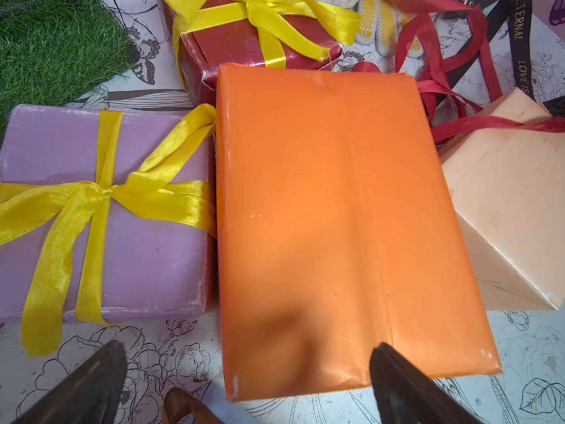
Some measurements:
Q1. From the wrist camera view, is the orange box at pixel 345,265 on the gripper's left side?
A1. No

Q2. I want to know the distance between the gripper fingertips and the lilac box at pixel 160,256.
A2. 8.2 centimetres

Q3. does the dark red paper box at pixel 222,44 fall within 10 centimetres of gripper tips
A3. No

Q4. up or down, tool frame, gripper line to the orange box at pixel 345,265, how far
A4. Up 0.7 centimetres

